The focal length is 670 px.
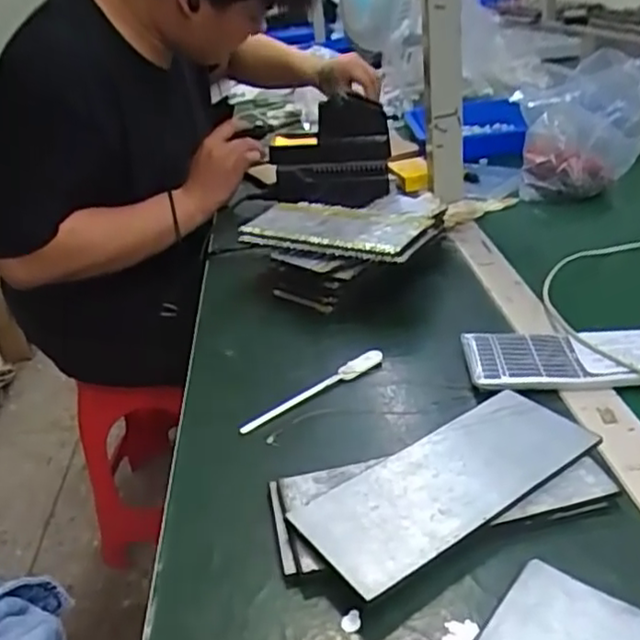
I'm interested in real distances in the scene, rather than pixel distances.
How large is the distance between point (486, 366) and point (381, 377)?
3.45 inches

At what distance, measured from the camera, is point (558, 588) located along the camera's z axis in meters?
0.357

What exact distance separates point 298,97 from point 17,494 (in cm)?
111.6

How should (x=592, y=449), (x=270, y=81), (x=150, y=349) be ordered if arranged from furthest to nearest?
1. (x=270, y=81)
2. (x=150, y=349)
3. (x=592, y=449)

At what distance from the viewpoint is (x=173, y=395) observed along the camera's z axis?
1156 mm

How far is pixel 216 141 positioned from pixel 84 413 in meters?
0.543

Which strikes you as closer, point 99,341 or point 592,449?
point 592,449

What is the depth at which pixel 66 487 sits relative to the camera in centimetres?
152.9

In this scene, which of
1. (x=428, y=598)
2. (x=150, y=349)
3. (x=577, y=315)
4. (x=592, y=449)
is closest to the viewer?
(x=428, y=598)

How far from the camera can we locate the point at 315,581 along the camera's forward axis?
381 millimetres

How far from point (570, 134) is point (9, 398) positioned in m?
1.638

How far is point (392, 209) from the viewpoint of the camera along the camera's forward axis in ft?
2.426

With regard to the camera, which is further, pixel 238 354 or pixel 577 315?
pixel 577 315

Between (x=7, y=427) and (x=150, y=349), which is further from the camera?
(x=7, y=427)

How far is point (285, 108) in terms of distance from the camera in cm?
148.7

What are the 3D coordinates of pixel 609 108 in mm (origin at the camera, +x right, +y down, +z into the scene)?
(391, -287, 902)

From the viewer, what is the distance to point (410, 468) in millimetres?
436

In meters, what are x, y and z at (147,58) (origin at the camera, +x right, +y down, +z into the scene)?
(-0.251, -0.381, 0.971)

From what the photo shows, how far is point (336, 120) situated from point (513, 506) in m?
0.517

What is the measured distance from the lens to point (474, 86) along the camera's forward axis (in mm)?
1466

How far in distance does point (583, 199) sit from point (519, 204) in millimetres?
82

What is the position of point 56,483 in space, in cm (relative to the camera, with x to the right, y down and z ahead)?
(-62.5, 38.7, 158.1)

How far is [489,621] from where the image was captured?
0.348m
